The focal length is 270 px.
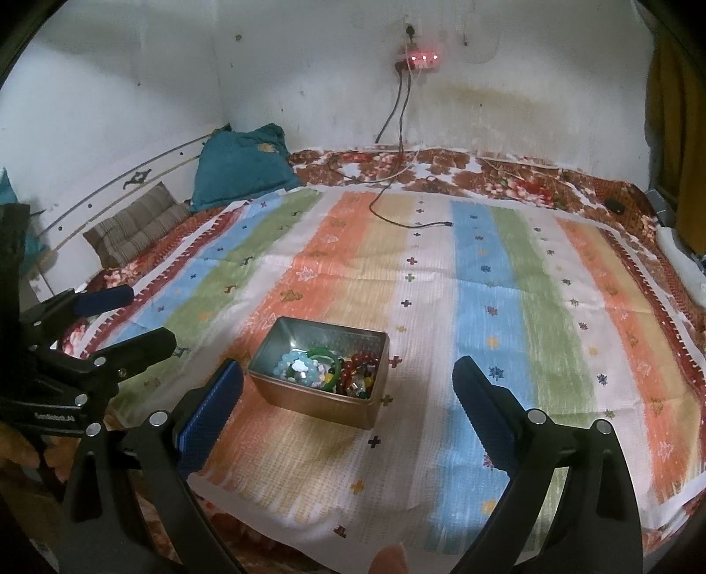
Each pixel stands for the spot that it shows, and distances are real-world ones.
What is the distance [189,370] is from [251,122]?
1.249 meters

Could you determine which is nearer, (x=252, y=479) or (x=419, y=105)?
(x=252, y=479)

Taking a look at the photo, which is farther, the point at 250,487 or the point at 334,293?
the point at 334,293

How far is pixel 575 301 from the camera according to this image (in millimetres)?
380

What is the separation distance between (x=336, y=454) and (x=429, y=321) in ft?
0.753

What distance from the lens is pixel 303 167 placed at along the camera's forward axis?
0.994 metres

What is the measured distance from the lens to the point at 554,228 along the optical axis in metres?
0.581

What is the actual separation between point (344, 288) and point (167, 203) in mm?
810

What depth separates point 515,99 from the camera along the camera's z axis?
709mm

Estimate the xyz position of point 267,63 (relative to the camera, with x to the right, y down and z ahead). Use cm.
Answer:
(-38.9, -103.3, 88.0)

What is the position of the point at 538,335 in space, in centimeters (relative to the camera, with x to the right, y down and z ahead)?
(28.4, 7.1, 34.1)

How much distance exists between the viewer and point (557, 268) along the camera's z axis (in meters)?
0.456

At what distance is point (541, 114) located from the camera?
699mm

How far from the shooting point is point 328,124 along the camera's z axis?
1.034m

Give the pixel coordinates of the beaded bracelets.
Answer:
(329, 371)

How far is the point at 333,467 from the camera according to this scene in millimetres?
234

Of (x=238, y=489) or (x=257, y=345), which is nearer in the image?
(x=238, y=489)

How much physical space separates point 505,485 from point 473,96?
1.145 metres
